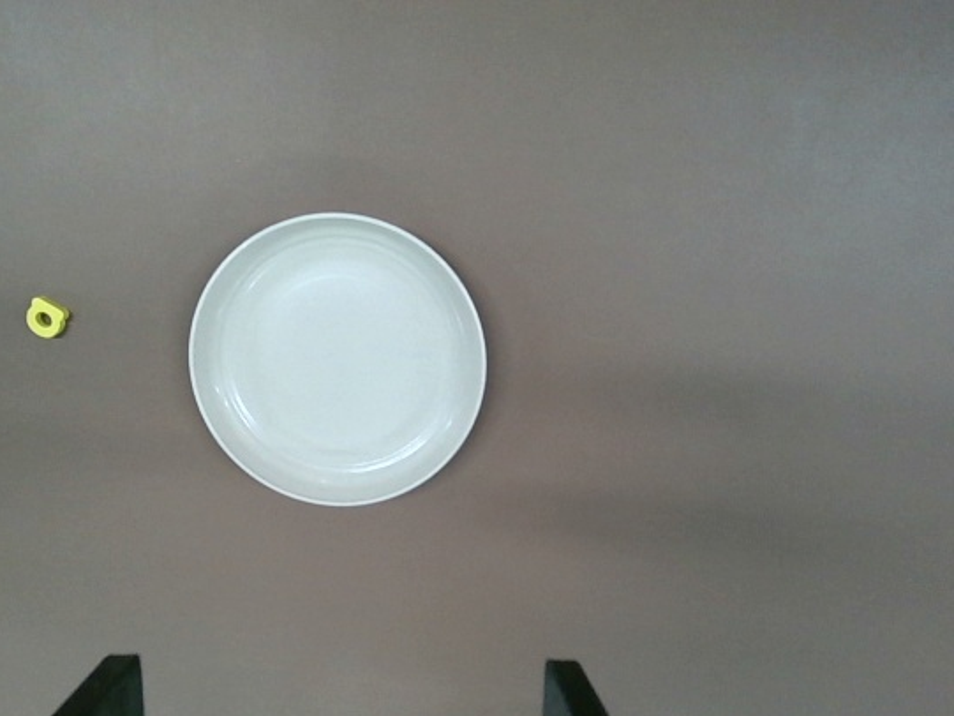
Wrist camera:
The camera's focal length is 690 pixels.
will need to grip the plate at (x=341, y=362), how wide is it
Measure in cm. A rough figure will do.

20

